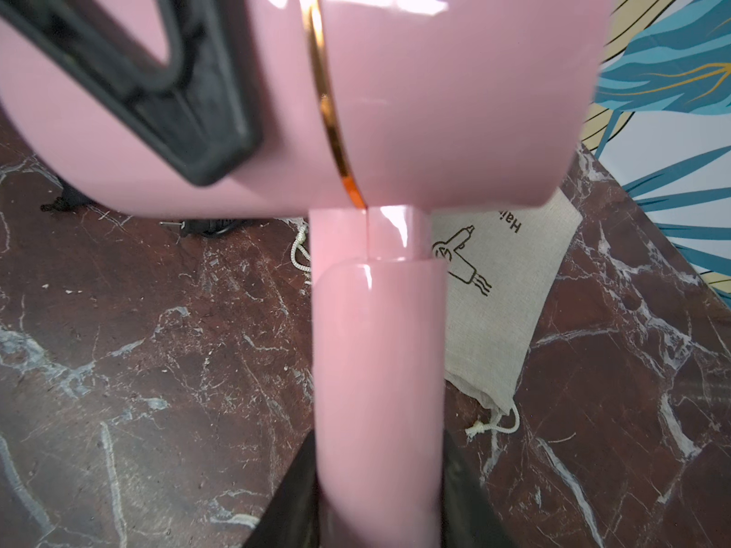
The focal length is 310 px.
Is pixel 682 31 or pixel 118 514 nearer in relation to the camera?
pixel 118 514

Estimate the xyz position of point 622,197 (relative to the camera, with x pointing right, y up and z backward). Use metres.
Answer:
(0.343, 0.095, -0.396)

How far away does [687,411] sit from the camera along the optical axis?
335mm

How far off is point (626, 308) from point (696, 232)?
0.170 m

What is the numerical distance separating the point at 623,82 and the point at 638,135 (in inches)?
2.62

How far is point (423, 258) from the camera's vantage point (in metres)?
0.062

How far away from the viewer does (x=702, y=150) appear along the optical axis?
1.137ft

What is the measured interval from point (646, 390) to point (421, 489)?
40.5cm

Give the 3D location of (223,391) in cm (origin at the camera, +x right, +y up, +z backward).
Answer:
(-11.0, -8.5, -24.4)

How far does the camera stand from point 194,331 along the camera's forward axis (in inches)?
9.82

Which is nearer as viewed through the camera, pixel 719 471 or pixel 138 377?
pixel 138 377

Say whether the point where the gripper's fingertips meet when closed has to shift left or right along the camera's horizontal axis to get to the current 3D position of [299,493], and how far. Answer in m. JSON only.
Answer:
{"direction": "left", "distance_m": 0.019}

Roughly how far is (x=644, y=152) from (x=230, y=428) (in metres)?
0.554

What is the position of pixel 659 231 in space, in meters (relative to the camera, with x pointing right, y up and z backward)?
(0.395, 0.053, -0.396)

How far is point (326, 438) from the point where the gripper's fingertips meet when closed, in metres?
0.034

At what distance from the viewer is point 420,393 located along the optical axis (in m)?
0.064

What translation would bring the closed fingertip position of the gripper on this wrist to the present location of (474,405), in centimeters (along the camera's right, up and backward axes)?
(9.8, -6.5, -18.9)

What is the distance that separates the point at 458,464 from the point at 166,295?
0.253m

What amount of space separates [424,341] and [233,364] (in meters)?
0.226

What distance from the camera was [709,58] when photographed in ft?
0.996

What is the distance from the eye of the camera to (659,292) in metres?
0.370

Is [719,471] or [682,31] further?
[719,471]

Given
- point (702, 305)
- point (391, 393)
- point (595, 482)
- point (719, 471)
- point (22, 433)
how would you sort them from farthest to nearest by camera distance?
point (702, 305), point (719, 471), point (595, 482), point (22, 433), point (391, 393)

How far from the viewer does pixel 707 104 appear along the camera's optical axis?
32.2 centimetres

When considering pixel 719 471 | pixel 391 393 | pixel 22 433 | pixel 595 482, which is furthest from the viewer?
pixel 719 471

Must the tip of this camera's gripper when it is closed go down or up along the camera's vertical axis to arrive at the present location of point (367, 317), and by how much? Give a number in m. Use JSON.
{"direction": "up", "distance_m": 0.041}

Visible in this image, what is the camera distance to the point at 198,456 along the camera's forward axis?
0.230 m
